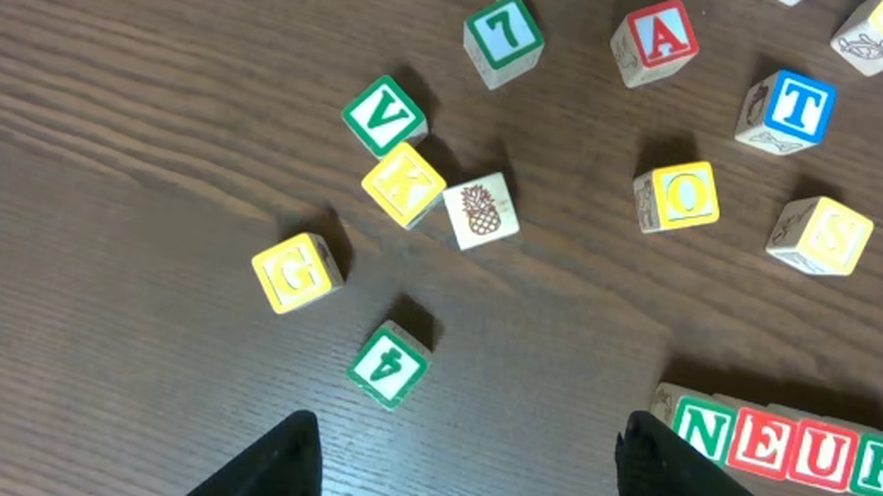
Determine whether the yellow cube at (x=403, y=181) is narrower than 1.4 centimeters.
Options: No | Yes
No
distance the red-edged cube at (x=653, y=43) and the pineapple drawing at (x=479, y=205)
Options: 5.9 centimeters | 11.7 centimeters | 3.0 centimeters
11.7 centimeters
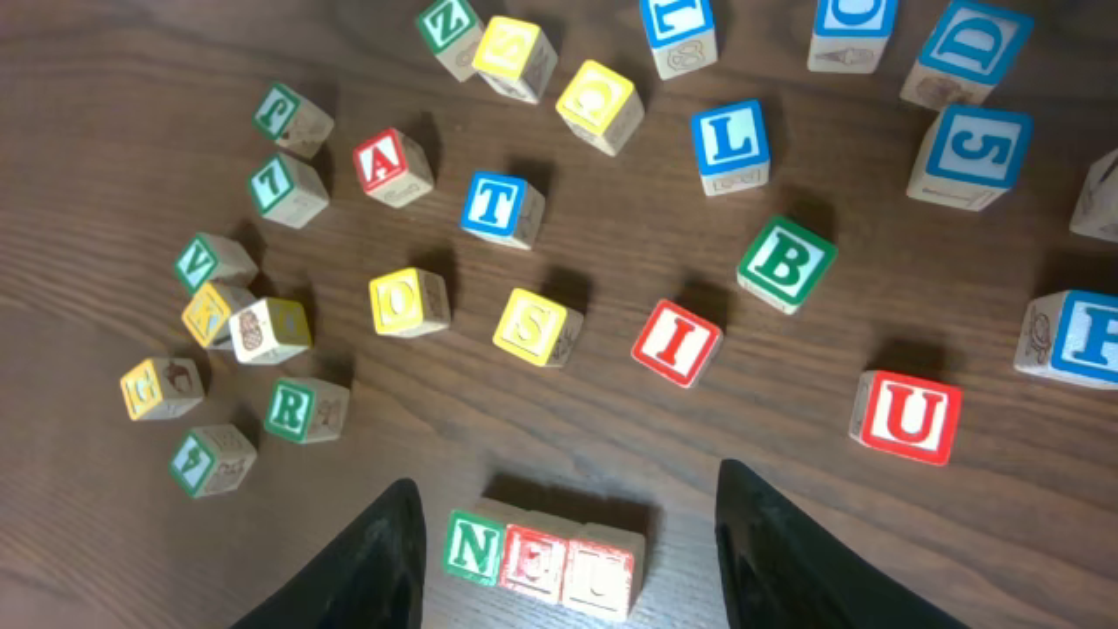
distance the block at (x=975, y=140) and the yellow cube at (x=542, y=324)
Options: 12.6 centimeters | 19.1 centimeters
19.1 centimeters
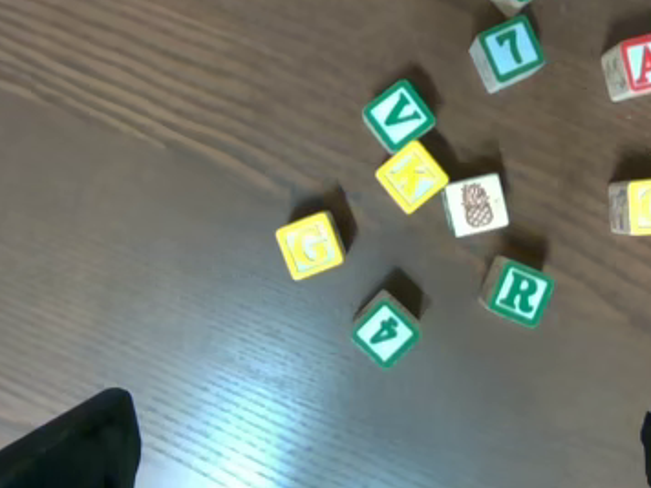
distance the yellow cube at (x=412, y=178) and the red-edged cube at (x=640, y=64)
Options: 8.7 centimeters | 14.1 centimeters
14.1 centimeters
